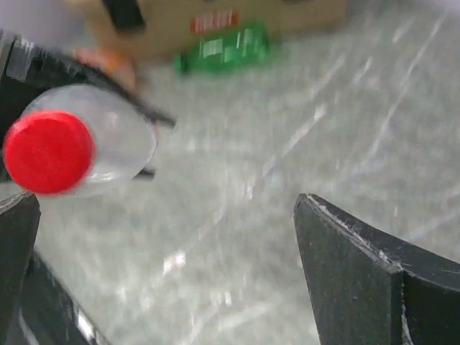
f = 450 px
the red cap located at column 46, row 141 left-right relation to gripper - Left
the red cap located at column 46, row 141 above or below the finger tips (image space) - Above
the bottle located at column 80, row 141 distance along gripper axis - 0.044m
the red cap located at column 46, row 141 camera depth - 0.189m
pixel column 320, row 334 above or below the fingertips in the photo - Below
